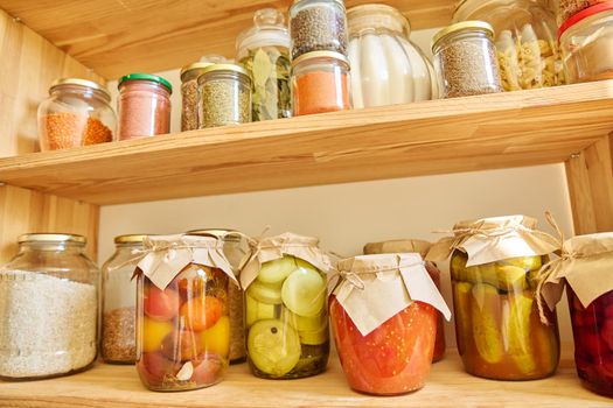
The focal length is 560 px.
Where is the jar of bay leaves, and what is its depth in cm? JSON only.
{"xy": [267, 64], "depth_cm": 71.7}
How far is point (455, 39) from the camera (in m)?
0.627
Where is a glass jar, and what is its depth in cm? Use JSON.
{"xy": [120, 302], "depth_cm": 75.8}
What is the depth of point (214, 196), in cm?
87.0
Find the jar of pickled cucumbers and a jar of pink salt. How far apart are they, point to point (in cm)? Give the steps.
Jar of pickled cucumbers: at (501, 297), depth ≈ 59.3 cm
Jar of pink salt: at (144, 106), depth ≈ 71.5 cm
Gap in the image plane ≈ 46.9 cm
Depth gap = 71.5 - 59.3 = 12.2 cm
Total distance = sqrt(gap in the image plane^2 + depth gap^2) = sqrt(46.9^2 + 12.2^2) = 48.5 cm
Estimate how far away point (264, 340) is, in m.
0.631
